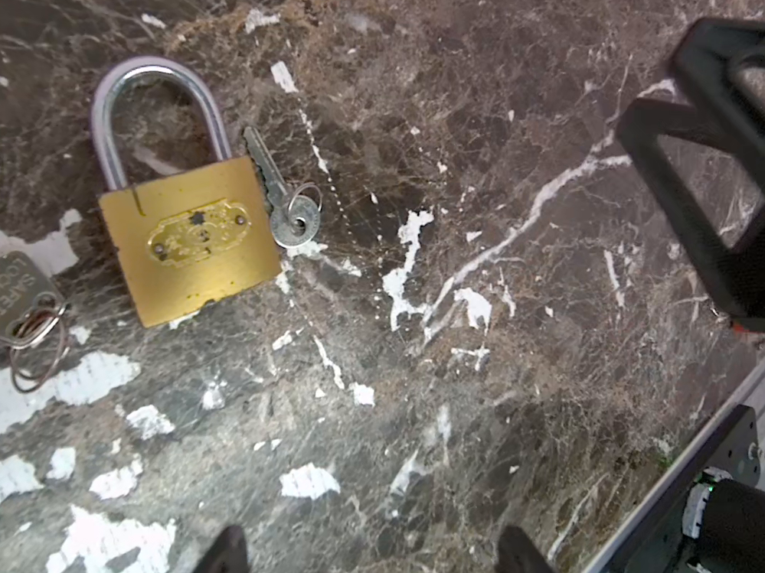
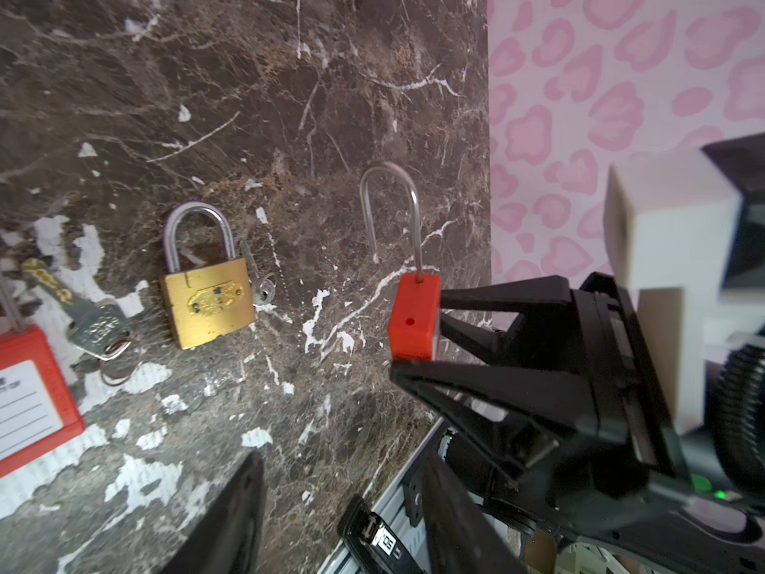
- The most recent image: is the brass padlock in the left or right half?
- Left.
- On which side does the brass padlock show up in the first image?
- Left.
